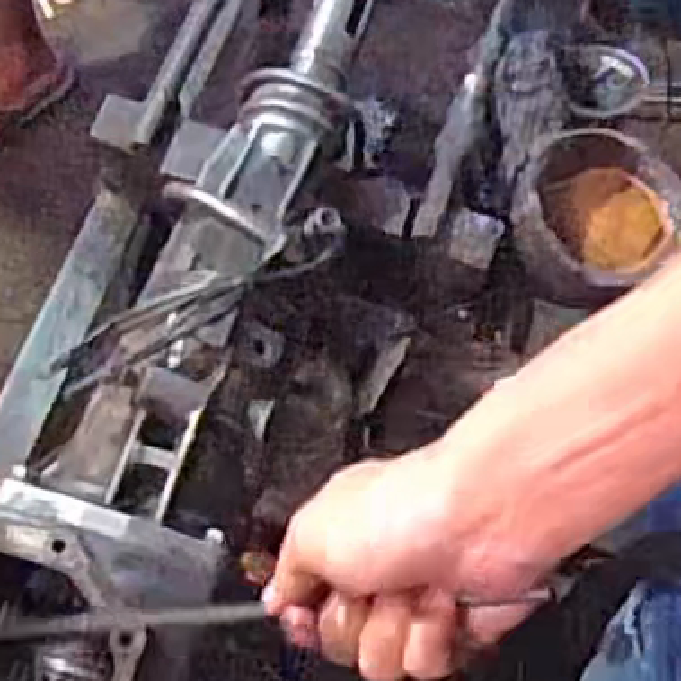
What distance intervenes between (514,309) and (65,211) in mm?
881

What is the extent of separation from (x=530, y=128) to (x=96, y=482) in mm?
401

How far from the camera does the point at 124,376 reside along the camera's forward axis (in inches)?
23.03

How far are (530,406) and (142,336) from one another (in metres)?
0.328

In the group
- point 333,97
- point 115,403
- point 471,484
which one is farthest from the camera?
point 333,97

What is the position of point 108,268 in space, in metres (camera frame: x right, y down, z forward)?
(-0.176, -0.055, 0.827)

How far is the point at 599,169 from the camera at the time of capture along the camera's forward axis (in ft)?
2.651

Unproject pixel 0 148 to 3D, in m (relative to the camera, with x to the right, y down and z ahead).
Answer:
(-0.477, -0.270, 1.530)

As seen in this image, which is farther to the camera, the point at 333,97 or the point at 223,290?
the point at 333,97

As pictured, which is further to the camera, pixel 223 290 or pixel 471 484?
pixel 223 290

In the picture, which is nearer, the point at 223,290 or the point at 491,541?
the point at 491,541

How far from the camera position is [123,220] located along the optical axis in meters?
0.832

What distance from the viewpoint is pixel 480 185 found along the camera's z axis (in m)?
0.763

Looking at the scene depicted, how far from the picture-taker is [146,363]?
23.34 inches

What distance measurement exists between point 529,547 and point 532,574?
0.013 meters

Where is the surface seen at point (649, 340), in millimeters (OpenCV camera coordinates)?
(99, 0, 347)

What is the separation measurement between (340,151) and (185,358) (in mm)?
185

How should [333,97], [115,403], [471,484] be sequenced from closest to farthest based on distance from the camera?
1. [471,484]
2. [115,403]
3. [333,97]

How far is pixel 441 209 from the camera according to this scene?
0.748 metres

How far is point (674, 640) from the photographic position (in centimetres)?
47.9

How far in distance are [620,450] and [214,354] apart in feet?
1.038

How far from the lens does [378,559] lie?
1.248 ft

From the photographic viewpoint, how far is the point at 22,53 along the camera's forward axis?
154.6cm
